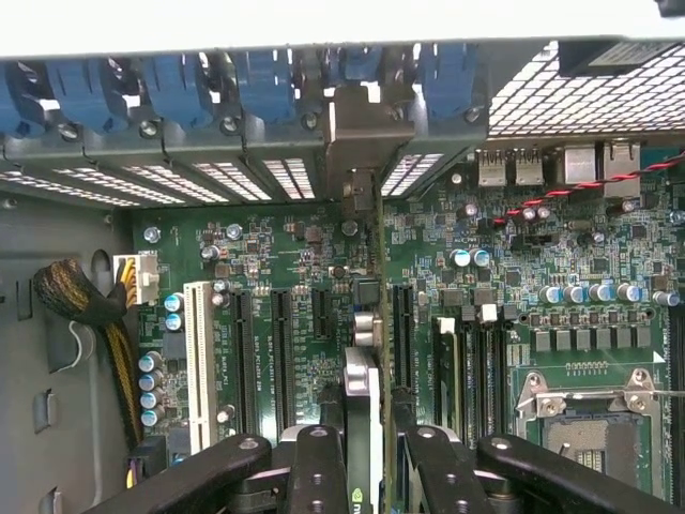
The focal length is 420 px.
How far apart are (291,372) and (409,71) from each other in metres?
0.16

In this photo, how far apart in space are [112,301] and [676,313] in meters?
0.27

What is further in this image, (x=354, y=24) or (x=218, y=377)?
(x=218, y=377)

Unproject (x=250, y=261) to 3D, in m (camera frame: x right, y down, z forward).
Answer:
(-0.046, 0.000, 0.214)

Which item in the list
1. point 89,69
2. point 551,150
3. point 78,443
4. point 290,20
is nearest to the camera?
point 290,20

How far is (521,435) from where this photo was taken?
21.5 centimetres

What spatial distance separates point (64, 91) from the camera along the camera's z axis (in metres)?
0.09

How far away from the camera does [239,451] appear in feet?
0.32

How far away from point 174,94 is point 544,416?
0.22m

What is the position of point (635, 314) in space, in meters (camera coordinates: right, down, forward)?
(0.152, 0.027, 0.216)

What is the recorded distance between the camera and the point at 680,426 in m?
0.22

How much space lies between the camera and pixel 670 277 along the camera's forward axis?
217mm

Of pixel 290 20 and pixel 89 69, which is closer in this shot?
pixel 290 20

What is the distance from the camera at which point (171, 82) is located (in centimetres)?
9.1

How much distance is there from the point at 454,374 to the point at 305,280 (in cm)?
8.4

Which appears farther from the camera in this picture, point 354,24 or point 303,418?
point 303,418

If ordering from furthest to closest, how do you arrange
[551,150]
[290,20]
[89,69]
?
[551,150], [89,69], [290,20]

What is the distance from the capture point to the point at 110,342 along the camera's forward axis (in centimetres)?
19.4

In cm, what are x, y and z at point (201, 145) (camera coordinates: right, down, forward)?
(-3.5, -3.0, 10.6)

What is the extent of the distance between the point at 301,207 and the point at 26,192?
0.373 ft

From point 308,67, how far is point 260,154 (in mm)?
26

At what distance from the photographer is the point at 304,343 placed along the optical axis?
0.21m

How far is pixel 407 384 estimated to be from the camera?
8.38 inches
